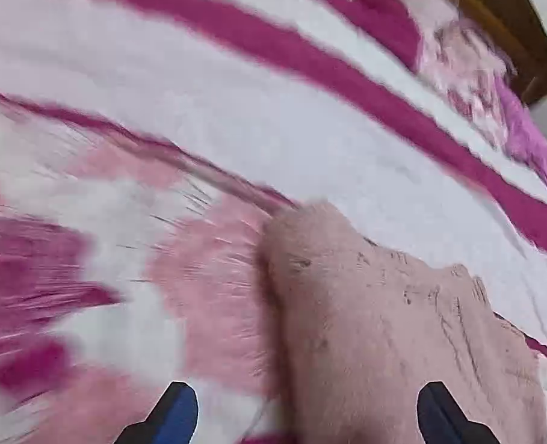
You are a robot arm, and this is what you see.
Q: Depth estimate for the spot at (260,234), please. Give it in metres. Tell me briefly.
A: The z-distance from the camera to the spot at (260,234) is 0.219 m.
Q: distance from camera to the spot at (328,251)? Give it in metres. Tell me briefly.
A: The estimated depth of the spot at (328,251) from the camera is 0.184 m.
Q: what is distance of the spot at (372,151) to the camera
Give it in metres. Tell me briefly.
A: Seen from the camera, the spot at (372,151) lies at a depth of 0.369 m.
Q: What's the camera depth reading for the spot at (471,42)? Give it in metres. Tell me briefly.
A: The spot at (471,42) appears at a camera distance of 1.228 m.
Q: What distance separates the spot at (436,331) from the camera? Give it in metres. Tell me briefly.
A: Looking through the camera, the spot at (436,331) is about 0.198 m away.
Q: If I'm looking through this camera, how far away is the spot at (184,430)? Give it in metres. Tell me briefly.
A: The spot at (184,430) lies at roughly 0.087 m from the camera.
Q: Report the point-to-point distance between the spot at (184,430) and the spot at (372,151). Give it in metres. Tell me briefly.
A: The distance separating the spot at (184,430) and the spot at (372,151) is roughly 0.334 m.
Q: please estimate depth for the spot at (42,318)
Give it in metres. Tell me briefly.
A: The estimated depth of the spot at (42,318) from the camera is 0.132 m.
